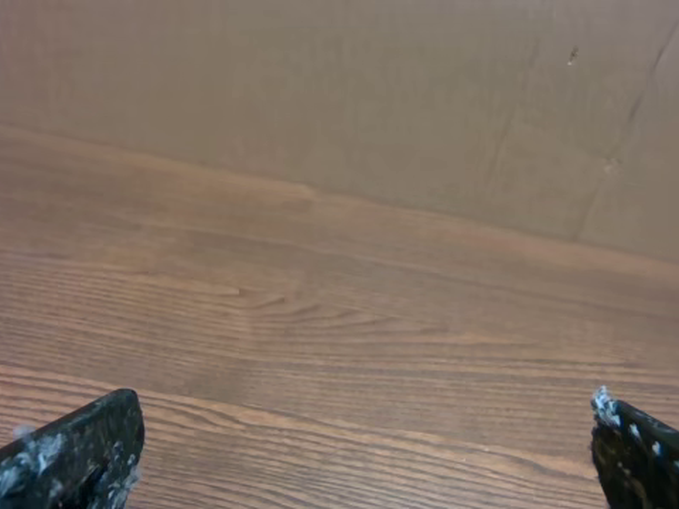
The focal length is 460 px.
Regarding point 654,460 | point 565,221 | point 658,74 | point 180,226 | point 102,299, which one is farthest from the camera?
point 565,221

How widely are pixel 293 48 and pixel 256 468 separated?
463 millimetres

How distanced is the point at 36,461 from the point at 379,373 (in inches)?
11.42

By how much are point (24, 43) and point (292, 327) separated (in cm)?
51.0

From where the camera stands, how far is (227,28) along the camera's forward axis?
0.55 meters

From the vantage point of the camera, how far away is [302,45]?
21.50 inches

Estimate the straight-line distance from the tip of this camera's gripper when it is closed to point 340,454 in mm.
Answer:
205

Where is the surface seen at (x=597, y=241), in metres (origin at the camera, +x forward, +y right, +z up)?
(0.621, 0.365, 0.019)

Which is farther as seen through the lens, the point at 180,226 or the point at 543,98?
the point at 543,98

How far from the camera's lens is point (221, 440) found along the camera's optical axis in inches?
10.90

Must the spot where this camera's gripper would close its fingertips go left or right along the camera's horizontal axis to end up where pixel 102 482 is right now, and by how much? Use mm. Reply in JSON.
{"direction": "left", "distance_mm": 48}

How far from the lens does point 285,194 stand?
58.9 cm

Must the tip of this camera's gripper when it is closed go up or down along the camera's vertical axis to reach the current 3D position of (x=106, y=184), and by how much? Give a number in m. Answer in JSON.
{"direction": "up", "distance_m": 0.112}

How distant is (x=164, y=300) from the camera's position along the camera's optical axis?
0.38 m

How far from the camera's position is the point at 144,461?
0.26 meters

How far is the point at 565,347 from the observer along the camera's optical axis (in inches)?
15.99

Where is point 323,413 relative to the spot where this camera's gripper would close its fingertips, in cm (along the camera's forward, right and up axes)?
(20.9, -1.7, -7.1)

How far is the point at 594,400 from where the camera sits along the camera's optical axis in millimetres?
345

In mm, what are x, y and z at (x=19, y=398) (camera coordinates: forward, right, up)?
(283, -187, -84)

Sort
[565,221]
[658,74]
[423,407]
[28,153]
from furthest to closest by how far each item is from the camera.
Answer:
[565,221], [28,153], [658,74], [423,407]

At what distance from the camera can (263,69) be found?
0.56 metres

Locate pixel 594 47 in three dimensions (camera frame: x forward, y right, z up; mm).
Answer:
(509, 297, 242)

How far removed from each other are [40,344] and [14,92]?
449mm

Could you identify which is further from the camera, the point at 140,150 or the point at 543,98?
the point at 140,150

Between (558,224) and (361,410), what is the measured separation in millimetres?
444

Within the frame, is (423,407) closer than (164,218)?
Yes

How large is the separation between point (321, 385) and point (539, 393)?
0.17m
